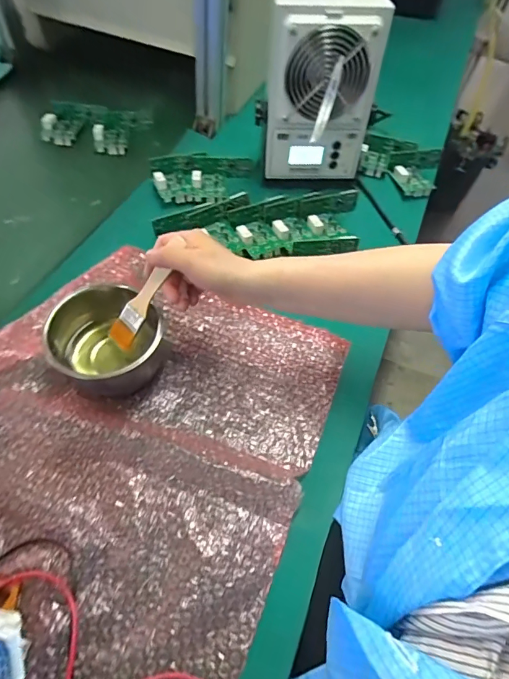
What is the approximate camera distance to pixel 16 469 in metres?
0.40

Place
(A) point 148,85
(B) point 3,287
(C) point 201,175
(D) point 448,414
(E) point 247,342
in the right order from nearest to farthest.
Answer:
(D) point 448,414
(E) point 247,342
(B) point 3,287
(C) point 201,175
(A) point 148,85

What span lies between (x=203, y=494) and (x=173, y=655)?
0.13 m

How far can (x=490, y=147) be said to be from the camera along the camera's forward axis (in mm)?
1485

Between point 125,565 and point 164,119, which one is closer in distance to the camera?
point 125,565

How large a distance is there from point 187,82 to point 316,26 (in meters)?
0.36

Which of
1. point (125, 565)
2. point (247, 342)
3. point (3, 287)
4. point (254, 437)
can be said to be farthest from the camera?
point (3, 287)

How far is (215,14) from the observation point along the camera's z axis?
25.04 inches

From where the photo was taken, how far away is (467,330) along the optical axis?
0.31m

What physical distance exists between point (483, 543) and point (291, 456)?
263 millimetres

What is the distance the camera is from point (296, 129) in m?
0.60

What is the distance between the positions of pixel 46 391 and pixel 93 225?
0.30m

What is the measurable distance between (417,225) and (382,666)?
0.68 m

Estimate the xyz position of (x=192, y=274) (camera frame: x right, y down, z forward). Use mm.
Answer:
(-62, -65, 399)

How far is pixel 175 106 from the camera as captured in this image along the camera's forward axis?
0.83 meters

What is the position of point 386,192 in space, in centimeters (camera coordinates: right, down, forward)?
(22.8, -25.4, 70.0)

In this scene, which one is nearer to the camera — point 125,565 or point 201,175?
point 125,565

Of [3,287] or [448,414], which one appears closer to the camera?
[448,414]

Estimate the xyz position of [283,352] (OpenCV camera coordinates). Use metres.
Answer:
(0.036, 0.016, 0.510)

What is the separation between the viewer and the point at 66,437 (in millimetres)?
416

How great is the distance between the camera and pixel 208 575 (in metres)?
0.37

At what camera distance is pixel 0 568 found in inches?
14.00
